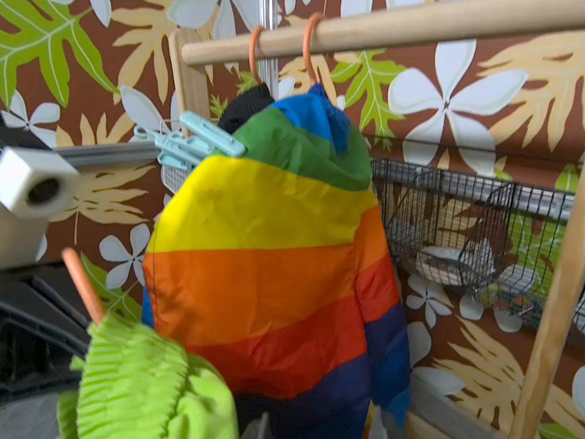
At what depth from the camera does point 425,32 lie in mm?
284

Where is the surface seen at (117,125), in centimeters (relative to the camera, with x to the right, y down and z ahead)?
(-33.8, -17.0, 71.1)

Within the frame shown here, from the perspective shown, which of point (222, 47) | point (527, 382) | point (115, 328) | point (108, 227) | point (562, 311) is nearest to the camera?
point (115, 328)

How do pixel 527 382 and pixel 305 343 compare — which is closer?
pixel 527 382

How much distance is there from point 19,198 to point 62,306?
0.063m

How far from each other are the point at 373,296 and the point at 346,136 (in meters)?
0.193

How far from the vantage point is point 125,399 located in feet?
0.552

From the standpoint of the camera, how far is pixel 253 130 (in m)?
0.319

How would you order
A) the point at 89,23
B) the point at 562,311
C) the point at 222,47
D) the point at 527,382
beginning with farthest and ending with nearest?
the point at 89,23 > the point at 222,47 > the point at 527,382 > the point at 562,311

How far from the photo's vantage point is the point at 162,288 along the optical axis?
292mm

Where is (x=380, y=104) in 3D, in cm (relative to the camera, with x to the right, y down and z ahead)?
(16.8, -20.0, 66.0)

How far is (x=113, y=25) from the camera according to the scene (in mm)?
669

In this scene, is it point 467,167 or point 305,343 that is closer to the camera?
point 305,343

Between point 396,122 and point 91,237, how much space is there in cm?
63.7

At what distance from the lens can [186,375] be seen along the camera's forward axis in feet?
0.602

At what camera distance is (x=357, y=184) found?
0.394 m

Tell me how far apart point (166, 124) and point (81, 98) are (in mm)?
158

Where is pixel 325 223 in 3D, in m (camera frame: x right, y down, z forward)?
(0.038, 0.005, 0.386)

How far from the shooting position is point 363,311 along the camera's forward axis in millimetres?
442

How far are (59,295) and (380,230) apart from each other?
1.145 feet

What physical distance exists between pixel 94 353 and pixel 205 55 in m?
0.412

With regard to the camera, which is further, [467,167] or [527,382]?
[467,167]

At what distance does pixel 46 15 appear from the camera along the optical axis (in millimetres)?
607
